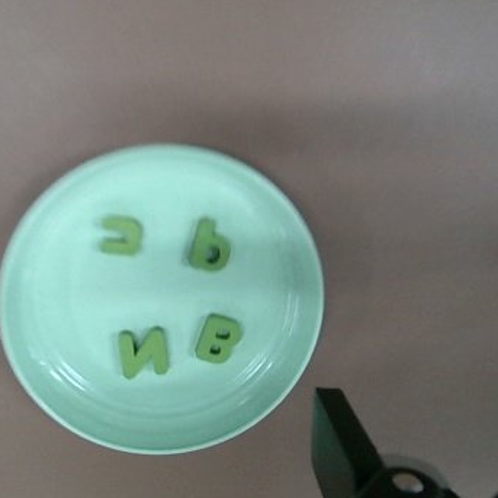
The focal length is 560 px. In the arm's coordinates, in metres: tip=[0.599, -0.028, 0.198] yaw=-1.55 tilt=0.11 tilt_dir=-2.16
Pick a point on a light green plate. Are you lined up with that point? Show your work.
Light green plate: at (25, 289)
Spot straight below the gripper: (138, 257)
Error right in the image ≈ -0.071 m
Error up in the image ≈ -0.017 m
Image right, in the arm's axes = (cos(yaw), sin(yaw)) = (cos(-1.55), sin(-1.55)) = (0.021, -1.000)
Image up, in the arm's axes = (-sin(yaw), cos(yaw)) = (1.000, 0.021)
Move = error right · image right + error up · image up = -0.071 · (0.021, -1.000) + (-0.017) · (1.000, 0.021) = (-0.018, 0.071) m
New position = tip + move = (0.599, -0.028) + (-0.018, 0.071) = (0.581, 0.043) m
Length of the move = √((-0.018)² + 0.071²) = 0.073 m
Lined up (within 0.02 m)? 0.073 ≥ 0.02, so no
